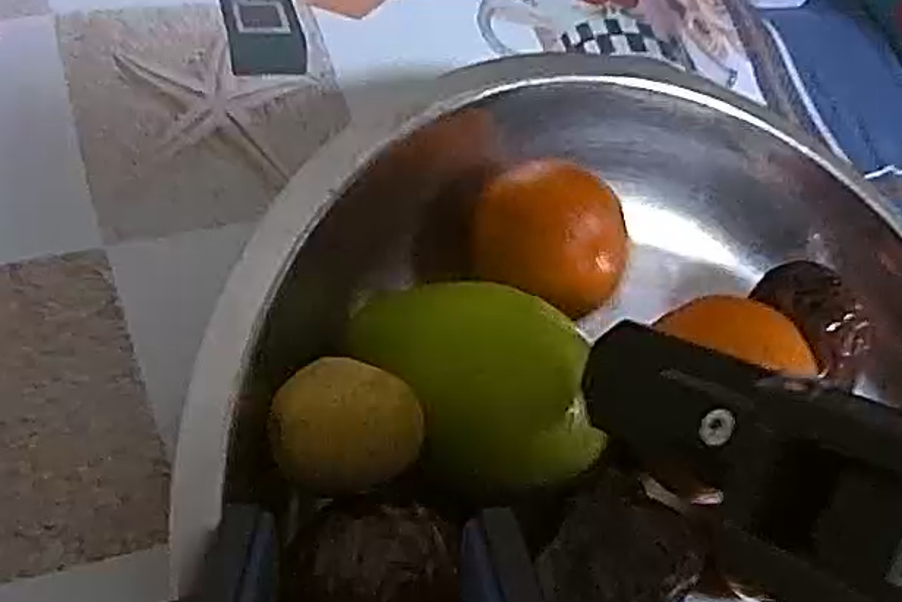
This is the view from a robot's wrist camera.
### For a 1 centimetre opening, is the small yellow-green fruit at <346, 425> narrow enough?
Nope

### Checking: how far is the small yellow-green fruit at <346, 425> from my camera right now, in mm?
143 millimetres

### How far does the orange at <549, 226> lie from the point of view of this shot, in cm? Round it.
18 centimetres

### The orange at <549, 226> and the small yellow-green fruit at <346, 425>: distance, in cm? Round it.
7 centimetres

